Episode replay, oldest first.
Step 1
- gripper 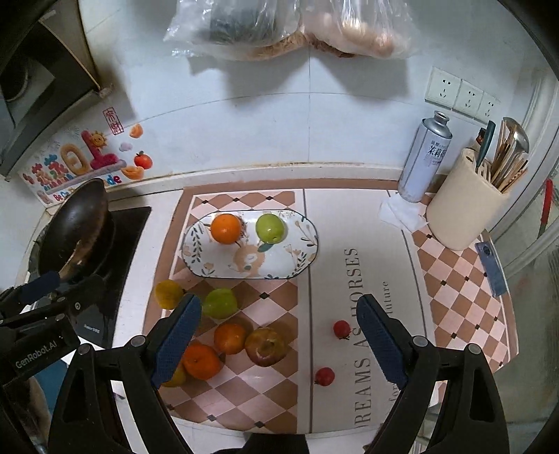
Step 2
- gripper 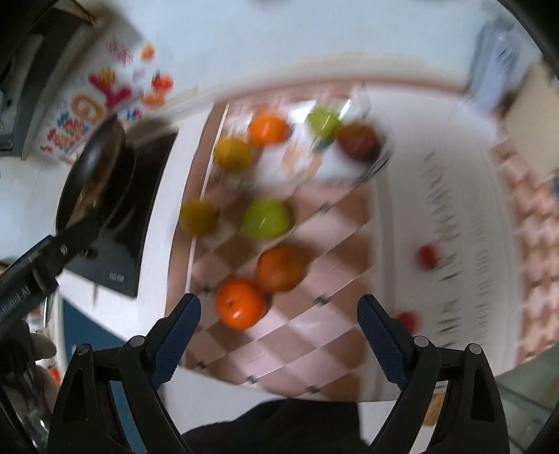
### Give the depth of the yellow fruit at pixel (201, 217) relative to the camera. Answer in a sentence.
The range from the camera to the yellow fruit at pixel (201, 217) is 29 centimeters.

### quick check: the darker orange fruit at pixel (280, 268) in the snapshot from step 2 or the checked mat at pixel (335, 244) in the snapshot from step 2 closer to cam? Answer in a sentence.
Checking the darker orange fruit at pixel (280, 268) in the snapshot from step 2 against the checked mat at pixel (335, 244) in the snapshot from step 2, the one with less depth is the darker orange fruit.

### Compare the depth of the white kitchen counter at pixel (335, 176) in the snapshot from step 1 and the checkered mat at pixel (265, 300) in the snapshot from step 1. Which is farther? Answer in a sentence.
As for the white kitchen counter at pixel (335, 176) in the snapshot from step 1 and the checkered mat at pixel (265, 300) in the snapshot from step 1, the farther away is the white kitchen counter.

